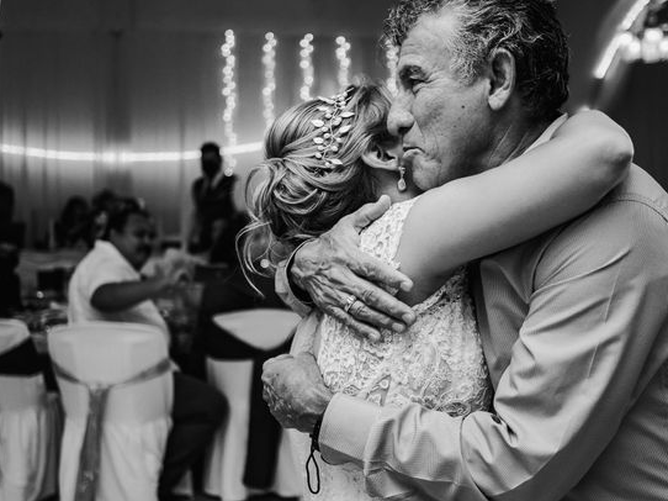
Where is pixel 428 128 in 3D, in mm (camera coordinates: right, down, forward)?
(145, -186, 1232)

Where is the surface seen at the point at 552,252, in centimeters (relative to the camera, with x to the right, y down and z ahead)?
(30, 0, 109)

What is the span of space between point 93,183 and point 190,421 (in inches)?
298

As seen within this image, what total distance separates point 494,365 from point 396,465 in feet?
0.73

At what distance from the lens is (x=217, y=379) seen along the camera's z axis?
3844 millimetres

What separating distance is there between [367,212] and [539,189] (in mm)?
292

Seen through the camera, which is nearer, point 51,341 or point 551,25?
point 551,25

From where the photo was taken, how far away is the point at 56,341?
11.0 feet

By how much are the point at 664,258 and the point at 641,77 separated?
11.6 metres

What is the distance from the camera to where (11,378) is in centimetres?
353

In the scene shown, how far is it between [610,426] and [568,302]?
6.7 inches

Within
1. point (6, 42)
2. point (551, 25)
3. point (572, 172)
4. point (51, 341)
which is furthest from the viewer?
point (6, 42)

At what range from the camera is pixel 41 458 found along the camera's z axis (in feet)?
11.9

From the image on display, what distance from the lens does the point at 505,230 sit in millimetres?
1064

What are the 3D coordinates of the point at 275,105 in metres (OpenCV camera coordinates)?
(-0.79, -1.96, 10.89)

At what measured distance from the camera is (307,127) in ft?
4.65

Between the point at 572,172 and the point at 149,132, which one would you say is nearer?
the point at 572,172

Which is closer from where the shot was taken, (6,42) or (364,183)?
(364,183)

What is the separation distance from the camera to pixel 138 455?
3451 mm

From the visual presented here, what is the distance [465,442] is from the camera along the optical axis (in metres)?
1.07

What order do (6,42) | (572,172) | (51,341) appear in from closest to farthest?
(572,172) → (51,341) → (6,42)

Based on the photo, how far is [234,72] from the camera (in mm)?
10707

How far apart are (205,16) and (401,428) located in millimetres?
10058
